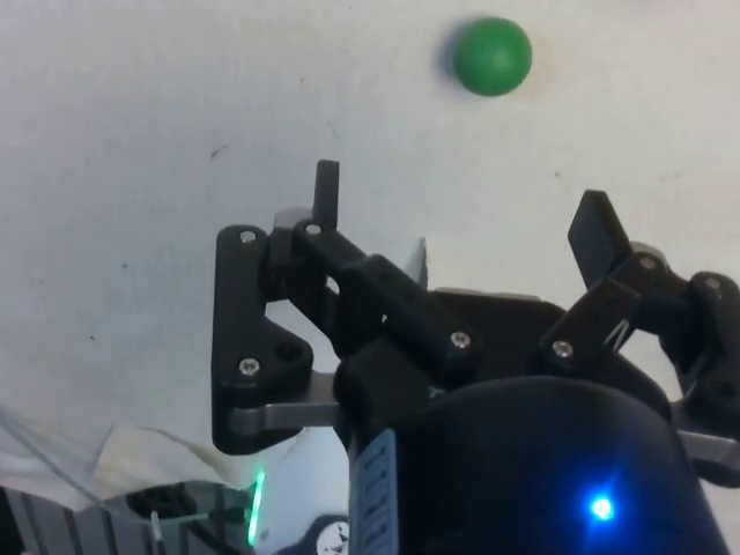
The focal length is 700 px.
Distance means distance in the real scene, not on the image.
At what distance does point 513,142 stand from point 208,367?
1.027 ft

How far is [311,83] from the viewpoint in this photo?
17.17 inches

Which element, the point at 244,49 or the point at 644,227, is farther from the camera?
the point at 644,227

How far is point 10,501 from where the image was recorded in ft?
2.403

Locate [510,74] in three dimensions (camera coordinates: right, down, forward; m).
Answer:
(0.076, -0.118, 0.387)

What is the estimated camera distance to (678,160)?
0.458m

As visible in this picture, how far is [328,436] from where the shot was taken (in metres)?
0.582

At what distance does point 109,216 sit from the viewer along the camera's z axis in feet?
1.655

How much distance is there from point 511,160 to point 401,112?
0.261ft

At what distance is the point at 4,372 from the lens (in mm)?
610

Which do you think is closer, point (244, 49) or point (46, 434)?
point (244, 49)

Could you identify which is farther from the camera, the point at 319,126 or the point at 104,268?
the point at 104,268

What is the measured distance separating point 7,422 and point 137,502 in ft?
0.484

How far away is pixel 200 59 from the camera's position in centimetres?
43.0

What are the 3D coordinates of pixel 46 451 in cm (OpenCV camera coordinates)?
(-30.8, 15.3, 67.1)

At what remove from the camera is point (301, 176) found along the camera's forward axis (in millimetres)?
477

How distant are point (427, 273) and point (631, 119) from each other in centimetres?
16.8
